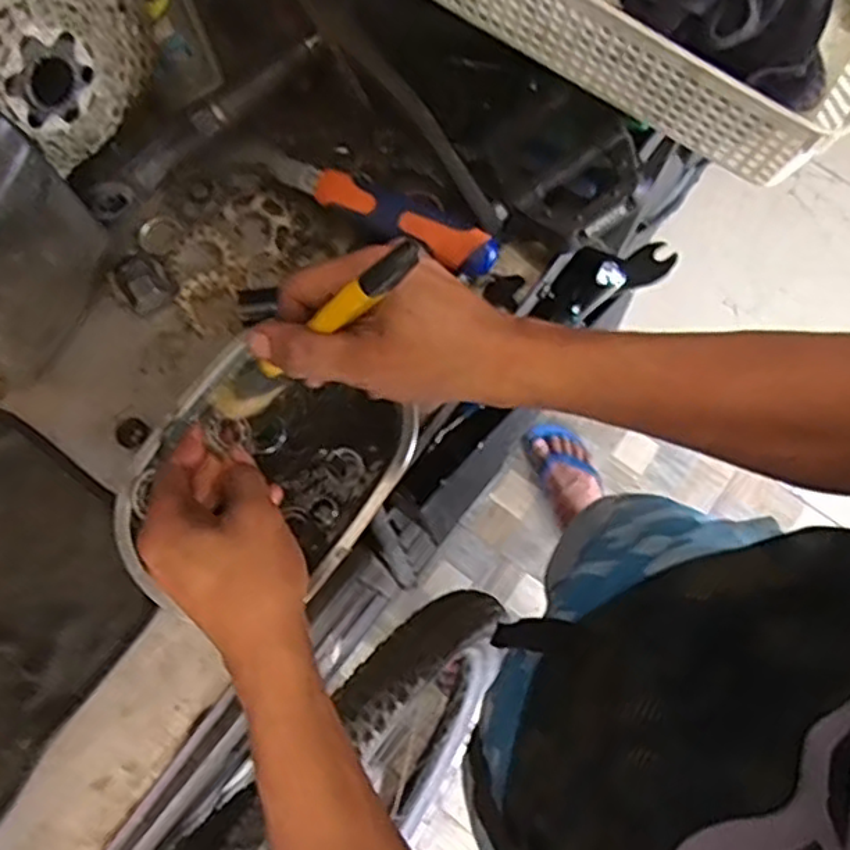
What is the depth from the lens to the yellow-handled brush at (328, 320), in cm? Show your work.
Edges: (221, 418), (412, 240)
Real size across the view ≈ 13.5 cm
Size in pixels = sqrt((412 - 221)^2 + (418 - 240)^2) = 261 px
Focal length ≈ 780 px
Depth = focal length * real size / size in pixels = 780 * 13.5 / 261 = 40.3 cm
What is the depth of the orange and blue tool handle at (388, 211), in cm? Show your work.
Edges: (250, 146), (494, 264)
Real size across the view ≈ 20.1 cm
Size in pixels = sqrt((494 - 250)^2 + (264 - 146)^2) = 271 px
Depth = focal length * real size / size in pixels = 780 * 20.1 / 271 = 57.9 cm
